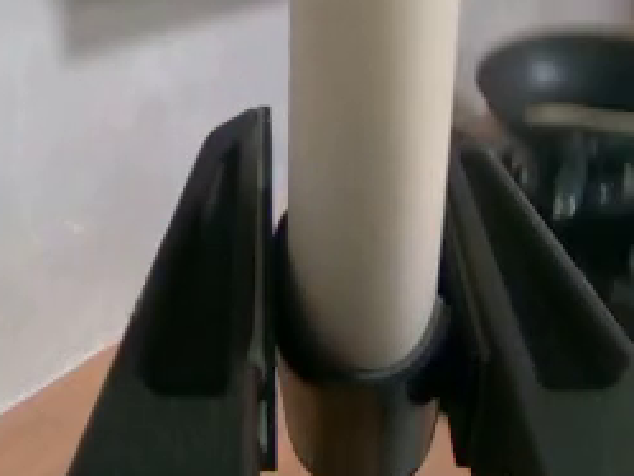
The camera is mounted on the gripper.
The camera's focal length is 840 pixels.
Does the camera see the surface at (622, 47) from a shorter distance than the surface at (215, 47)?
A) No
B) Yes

A

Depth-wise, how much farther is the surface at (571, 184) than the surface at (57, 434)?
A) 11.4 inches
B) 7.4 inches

B

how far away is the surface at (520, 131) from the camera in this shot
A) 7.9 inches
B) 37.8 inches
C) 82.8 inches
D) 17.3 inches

B

